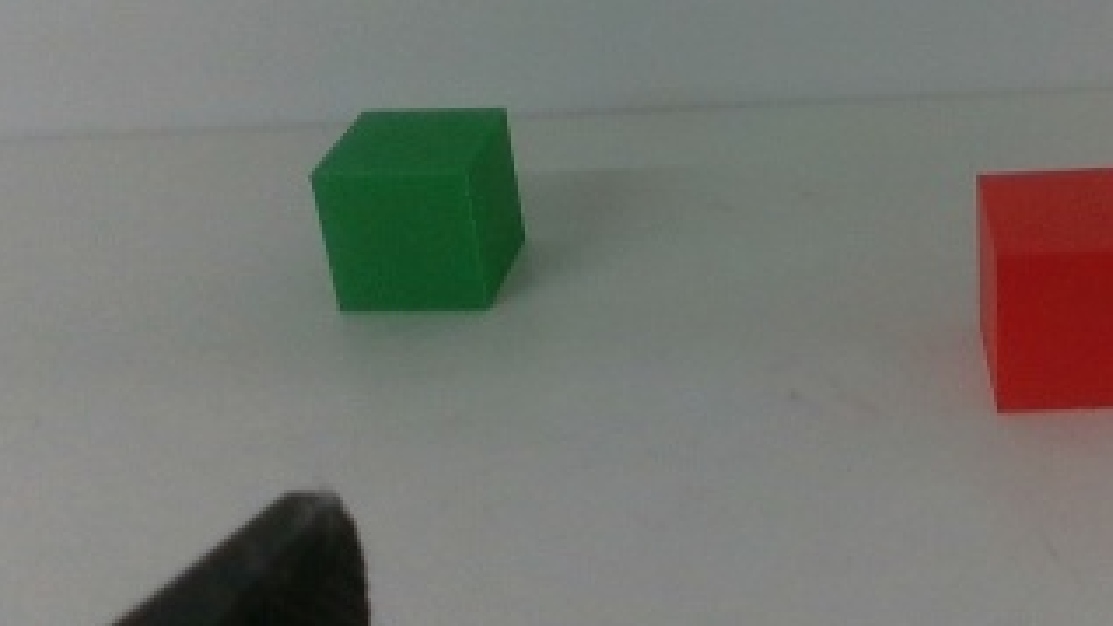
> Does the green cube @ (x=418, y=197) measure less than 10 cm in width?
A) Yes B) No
A
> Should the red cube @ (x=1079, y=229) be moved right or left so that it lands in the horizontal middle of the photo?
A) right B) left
B
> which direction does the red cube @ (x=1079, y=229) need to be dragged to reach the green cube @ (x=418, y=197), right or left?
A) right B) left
B
